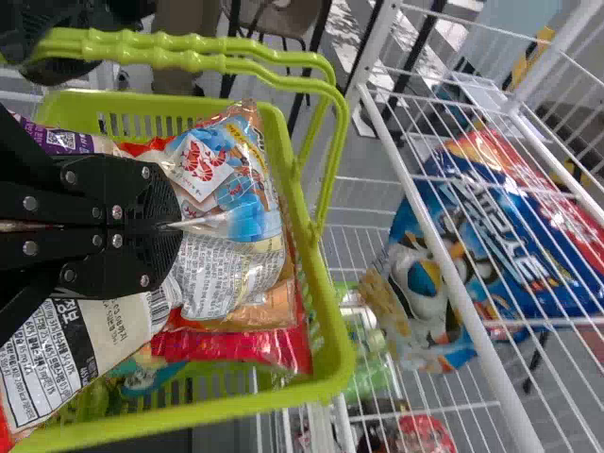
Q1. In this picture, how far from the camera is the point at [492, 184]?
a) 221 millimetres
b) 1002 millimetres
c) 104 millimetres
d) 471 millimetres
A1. d)

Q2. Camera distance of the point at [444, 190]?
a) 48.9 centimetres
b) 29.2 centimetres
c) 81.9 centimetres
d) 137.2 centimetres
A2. a)

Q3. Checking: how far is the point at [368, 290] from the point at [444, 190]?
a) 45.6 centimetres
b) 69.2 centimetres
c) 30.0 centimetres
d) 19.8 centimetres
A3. d)

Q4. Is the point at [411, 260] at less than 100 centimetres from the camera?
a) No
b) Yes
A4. b)

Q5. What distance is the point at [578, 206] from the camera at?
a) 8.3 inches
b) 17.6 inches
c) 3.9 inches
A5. b)

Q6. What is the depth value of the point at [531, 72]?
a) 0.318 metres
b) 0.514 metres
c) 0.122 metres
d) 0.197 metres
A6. b)

